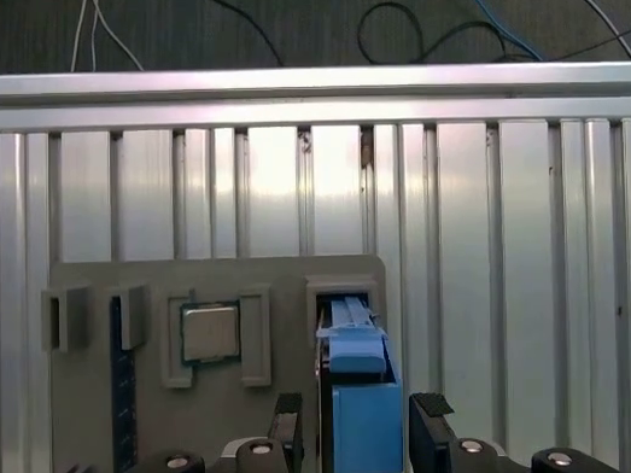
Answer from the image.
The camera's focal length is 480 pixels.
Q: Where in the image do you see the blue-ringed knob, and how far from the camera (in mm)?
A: Blue-ringed knob not visible.
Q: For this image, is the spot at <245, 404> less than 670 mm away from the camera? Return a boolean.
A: True
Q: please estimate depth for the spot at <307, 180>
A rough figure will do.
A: About 308 mm.
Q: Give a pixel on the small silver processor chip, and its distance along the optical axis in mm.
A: <211, 334>, 285 mm
